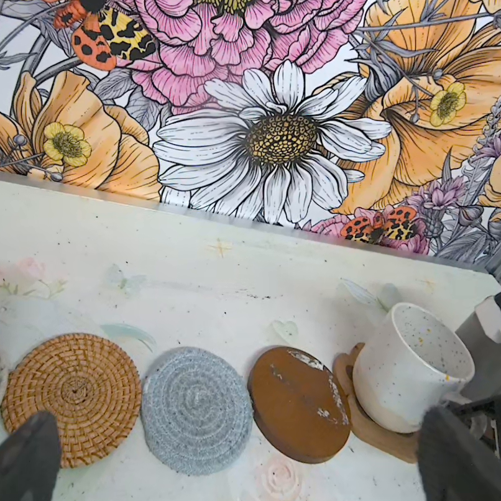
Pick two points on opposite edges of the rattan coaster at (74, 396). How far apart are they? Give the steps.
Real span ≈ 10.9 cm
Edge pixels: (20, 360), (130, 432)
Span in pixels = sqrt((130 - 20)^2 + (432 - 360)^2) = 131 px
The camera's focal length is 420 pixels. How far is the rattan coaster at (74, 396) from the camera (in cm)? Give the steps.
Distance = focal length * real span / span in pixels = 420 * 10.9 / 131 = 34.9 cm
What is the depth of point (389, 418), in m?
0.420
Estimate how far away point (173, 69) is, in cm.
51.9
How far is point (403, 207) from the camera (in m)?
0.735
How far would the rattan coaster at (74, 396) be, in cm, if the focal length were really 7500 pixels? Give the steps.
Distance = focal length * real span / span in pixels = 7500 * 10.9 / 131 = 624.0 cm
